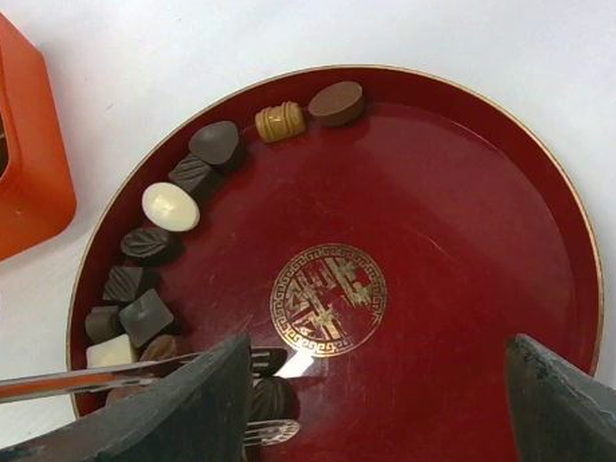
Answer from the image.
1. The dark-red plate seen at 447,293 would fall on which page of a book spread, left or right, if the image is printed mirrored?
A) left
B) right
A)
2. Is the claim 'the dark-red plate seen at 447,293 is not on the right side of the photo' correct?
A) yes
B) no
B)
